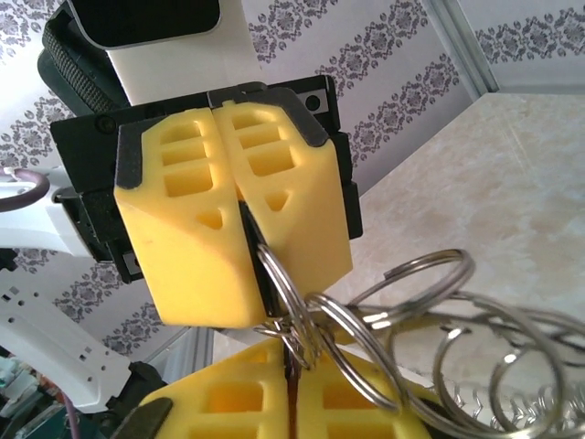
Along the viewing direction, how far away is the spot at pixel <167, 154>, in centimeters? Just the number.
8.8

Next: the spot at pixel <328, 187> or the spot at pixel <436, 167>, which is closer to the camera?
spot at pixel <328, 187>

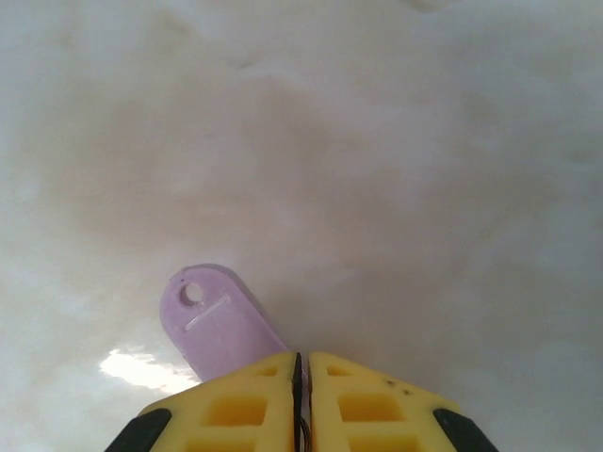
Along the viewing direction, how far away is the spot at pixel <596, 277>, in centimeters? Just the number.
9.5

